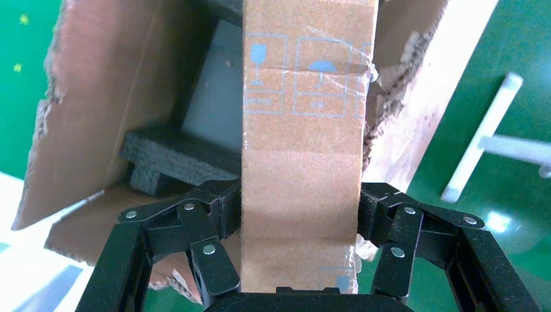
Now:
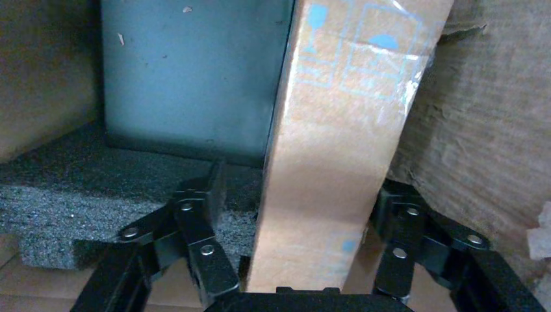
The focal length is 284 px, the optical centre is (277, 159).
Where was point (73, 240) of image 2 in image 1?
[161, 174]
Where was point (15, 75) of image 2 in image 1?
[156, 91]
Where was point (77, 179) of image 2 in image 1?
[171, 145]
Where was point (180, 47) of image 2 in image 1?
[234, 95]
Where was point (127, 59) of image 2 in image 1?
[205, 94]
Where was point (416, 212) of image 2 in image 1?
on the gripper
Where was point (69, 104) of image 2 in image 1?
[166, 110]
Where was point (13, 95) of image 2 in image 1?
[152, 99]
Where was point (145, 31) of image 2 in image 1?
[219, 83]
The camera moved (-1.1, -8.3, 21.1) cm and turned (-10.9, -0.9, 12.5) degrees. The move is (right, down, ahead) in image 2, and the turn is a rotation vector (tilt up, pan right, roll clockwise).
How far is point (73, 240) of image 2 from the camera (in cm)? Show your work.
Match in image 1: (161, 174)
Lens distortion: small
Without the rotation = (161, 174) rotated by (10.9, 0.9, -12.5) degrees = (166, 144)
Disparity in y = 144 - 240 = -96 px
Pixels from centre = 144 - 159 = -15 px
Depth = (focal length * move down - pixels from centre * move ahead) / disparity = (284 * (-8.3) - (-15) * 21.1) / (-96) = (-2357.2 - (-316.5)) / (-96) = -2040.7 / (-96) = 21.3 cm
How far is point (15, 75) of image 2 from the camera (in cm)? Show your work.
Match in image 1: (156, 91)
Lens distortion: small
Without the rotation = (156, 91) rotated by (10.9, 0.9, -12.5) degrees = (136, 61)
Disparity in x = 136 - 15 = 121 px
Pixels from centre = 136 - 277 = -141 px
Depth = (focal length * move right - pixels from centre * move ahead) / disparity = (284 * (-1.1) - (-141) * 21.1) / 121 = (-312.4 - (-2975.1)) / 121 = 2662.7 / 121 = 22.0 cm
